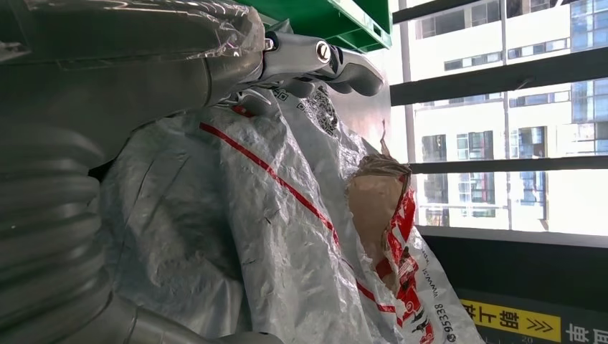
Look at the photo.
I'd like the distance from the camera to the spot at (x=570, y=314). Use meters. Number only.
0.225
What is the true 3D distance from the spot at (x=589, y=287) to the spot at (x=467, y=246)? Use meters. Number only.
0.080
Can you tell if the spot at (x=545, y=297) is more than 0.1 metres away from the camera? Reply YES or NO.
YES
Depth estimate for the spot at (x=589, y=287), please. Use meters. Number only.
0.219
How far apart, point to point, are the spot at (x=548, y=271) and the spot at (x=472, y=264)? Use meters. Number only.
0.050
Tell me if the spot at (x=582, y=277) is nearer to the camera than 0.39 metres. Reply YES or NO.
YES
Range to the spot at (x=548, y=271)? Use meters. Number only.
0.231
